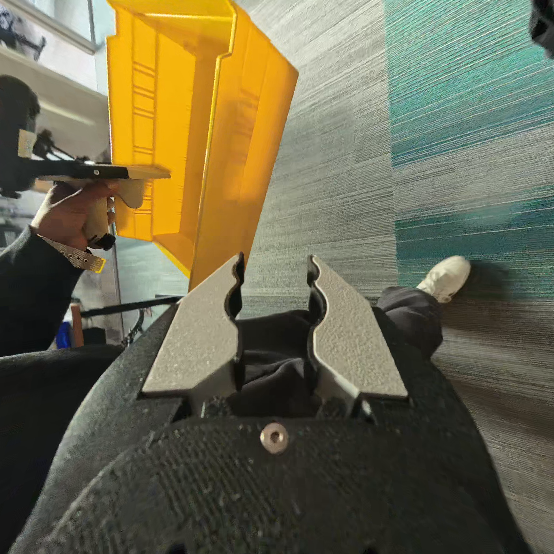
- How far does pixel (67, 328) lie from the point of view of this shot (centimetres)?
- 110.9 centimetres
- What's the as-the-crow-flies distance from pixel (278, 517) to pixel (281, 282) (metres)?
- 1.242 metres
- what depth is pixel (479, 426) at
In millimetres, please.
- 824 millimetres
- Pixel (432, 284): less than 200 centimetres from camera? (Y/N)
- Y
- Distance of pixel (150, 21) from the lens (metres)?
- 0.250 metres
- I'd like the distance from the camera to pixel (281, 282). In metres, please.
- 1.282 metres
